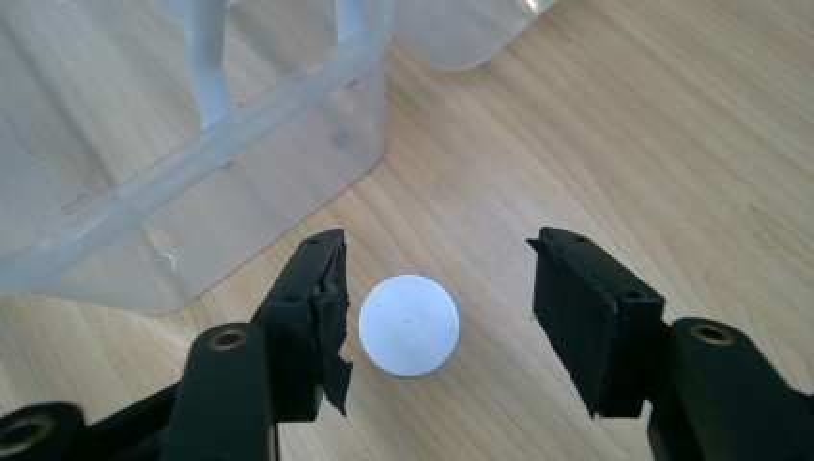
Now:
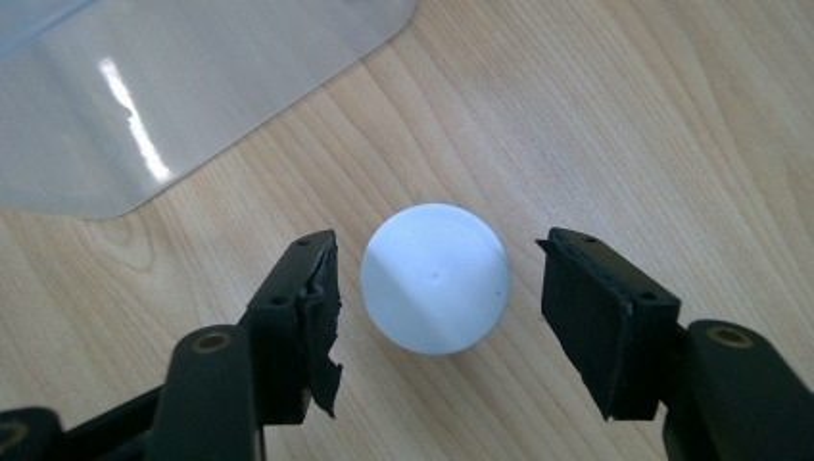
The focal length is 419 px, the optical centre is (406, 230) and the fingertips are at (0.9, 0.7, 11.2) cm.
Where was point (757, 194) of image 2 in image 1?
[644, 254]
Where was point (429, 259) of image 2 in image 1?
[404, 309]
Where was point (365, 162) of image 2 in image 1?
[357, 256]
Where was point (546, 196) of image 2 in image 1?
[491, 269]
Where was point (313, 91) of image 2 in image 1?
[317, 209]
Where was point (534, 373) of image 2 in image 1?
[500, 406]
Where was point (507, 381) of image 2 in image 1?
[480, 414]
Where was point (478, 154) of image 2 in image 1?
[439, 243]
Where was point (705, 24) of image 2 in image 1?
[585, 142]
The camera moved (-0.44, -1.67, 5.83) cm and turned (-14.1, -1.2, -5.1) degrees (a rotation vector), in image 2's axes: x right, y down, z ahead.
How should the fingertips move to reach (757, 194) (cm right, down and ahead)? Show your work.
Match in image 1: (644, 254)
Lens distortion: small
Without the rotation = (644, 254) rotated by (14.1, 1.2, 5.1) degrees = (660, 172)
Shift in x = 660 - 757 = -97 px
Pixels from centre = 660 - 406 = 254 px
Depth = (focal length · move right - pixels from centre · move ahead) / shift = (419 · (-0.44) - 254 · 5.83) / (-97) = (-184.36 - 1480.82) / (-97) = -1665.18 / (-97) = 17.2 cm
Right of the camera ≈ 14.6 cm
Down from the camera ≈ -1.5 cm
From the fingertips = (right, down, depth) - fingertips = (14.6, -1.5, 17.2) - (0.9, 0.7, 11.2) = (13.7, -2.2, 6.0) cm
Between the fingers? no
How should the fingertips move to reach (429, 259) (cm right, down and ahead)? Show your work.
Match in image 1: (404, 309)
Lens distortion: small
Without the rotation = (404, 309) rotated by (14.1, 1.2, 5.1) degrees = (410, 205)
Shift in y = 205 - 259 = -54 px
Pixels from centre = 205 - 230 = -25 px
Depth = (focal length · move down - pixels from centre · move ahead) / shift = (419 · (-1.67) - (-25) · 5.83) / (-54) = (-699.73 - (-145.75)) / (-54) = -553.98 / (-54) = 10.3 cm
Right of the camera = (x - centre x) · depth / focal length = (429 - 406) · 10.3 / 419 = 0.6 cm
Down from the camera = (y - centre y) · depth / focal length = (259 - 230) · 10.3 / 419 = 0.7 cm
From the fingertips = (right, down, depth) - fingertips = (0.6, 0.7, 10.3) - (0.9, 0.7, 11.2) = (-0.3, 0.0, -0.9) cm
Between the fingers? yes
